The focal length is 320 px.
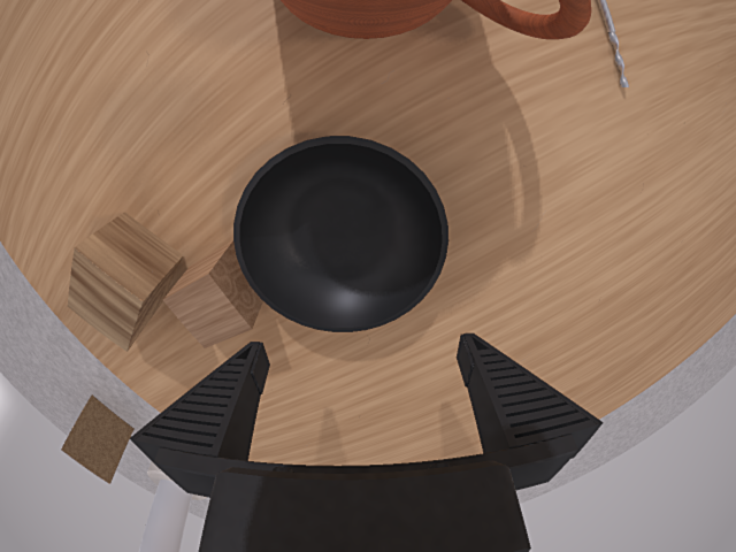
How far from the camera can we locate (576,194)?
0.498 feet

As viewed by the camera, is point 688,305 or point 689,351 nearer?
point 688,305

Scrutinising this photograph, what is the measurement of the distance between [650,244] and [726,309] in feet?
0.816

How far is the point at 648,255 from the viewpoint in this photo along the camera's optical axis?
0.173 meters

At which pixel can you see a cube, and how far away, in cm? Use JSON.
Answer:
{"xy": [121, 278], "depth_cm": 12.2}

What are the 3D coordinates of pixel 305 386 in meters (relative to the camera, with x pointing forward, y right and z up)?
(0.223, -0.046, -0.081)

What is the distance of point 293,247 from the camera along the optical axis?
6.29 inches

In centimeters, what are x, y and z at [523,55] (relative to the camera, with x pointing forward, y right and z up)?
(11.5, 7.4, 10.4)

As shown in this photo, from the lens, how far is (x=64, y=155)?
125 millimetres

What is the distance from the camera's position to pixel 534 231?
0.163 metres

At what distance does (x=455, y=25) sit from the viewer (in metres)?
0.110

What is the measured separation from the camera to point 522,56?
0.115 m

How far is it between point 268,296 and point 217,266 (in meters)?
0.029

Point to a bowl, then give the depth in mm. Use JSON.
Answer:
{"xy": [340, 234], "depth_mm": 158}

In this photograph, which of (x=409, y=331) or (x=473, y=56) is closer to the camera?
(x=473, y=56)

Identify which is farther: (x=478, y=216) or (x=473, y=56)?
(x=478, y=216)

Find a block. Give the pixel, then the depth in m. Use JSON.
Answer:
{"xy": [215, 298], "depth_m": 0.138}

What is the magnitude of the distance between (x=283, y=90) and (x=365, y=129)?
0.042 metres

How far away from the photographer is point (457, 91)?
126 millimetres

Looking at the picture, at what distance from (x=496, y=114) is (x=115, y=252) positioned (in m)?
0.199
